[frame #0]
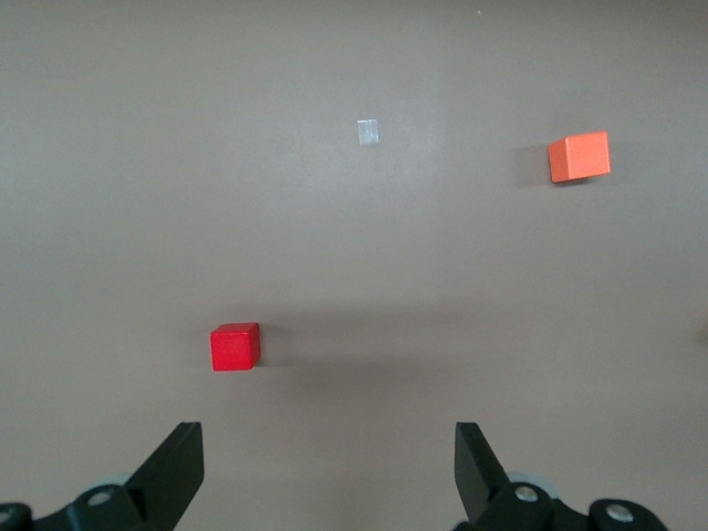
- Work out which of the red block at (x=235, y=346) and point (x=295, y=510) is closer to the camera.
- the red block at (x=235, y=346)
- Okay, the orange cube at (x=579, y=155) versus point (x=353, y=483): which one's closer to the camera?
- the orange cube at (x=579, y=155)
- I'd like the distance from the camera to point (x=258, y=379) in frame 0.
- 22.7 inches
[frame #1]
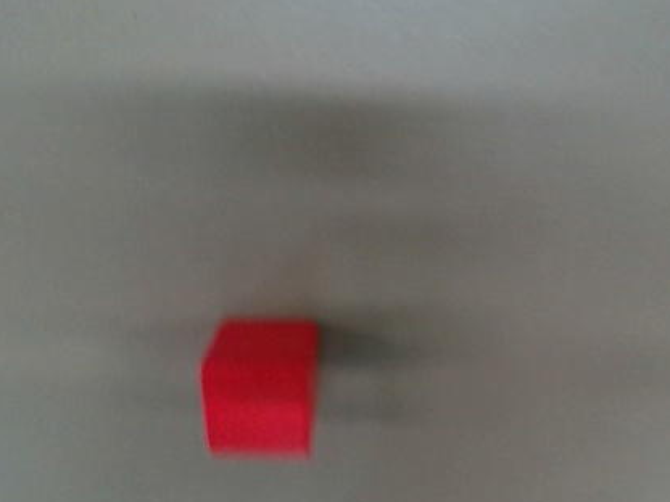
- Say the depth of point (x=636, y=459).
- 13.1 inches
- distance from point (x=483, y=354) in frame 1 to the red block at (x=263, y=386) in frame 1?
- 4.6 inches
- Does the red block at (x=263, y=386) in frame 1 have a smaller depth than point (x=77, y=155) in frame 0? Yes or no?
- yes
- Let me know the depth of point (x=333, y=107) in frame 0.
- 21.0 inches
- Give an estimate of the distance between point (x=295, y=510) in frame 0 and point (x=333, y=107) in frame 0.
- 21.5 inches
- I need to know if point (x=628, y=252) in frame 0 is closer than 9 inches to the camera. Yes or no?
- no
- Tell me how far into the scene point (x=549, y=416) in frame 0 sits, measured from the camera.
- 22.8 inches
